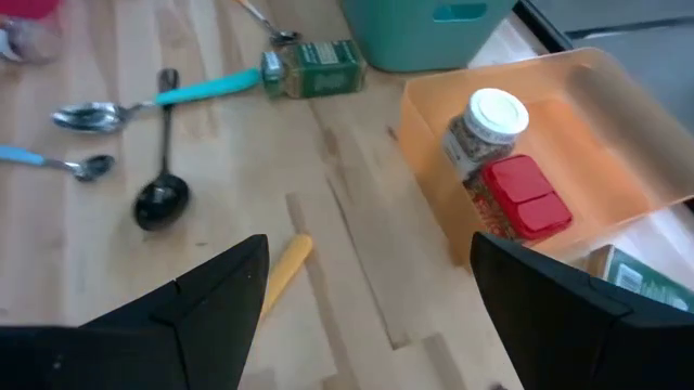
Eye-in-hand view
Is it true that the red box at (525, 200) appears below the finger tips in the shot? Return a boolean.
False.

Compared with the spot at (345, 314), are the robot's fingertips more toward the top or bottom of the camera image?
The robot's fingertips are closer to the top edge than the spot at (345, 314).

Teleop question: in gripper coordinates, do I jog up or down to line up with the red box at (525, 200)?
It's down.

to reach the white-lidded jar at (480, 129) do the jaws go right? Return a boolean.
true

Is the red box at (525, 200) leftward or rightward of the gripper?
From what I can see, right.

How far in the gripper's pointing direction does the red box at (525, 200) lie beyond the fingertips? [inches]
It's 5.4 inches.

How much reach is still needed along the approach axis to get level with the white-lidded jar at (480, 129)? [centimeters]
15.7 centimeters ahead.

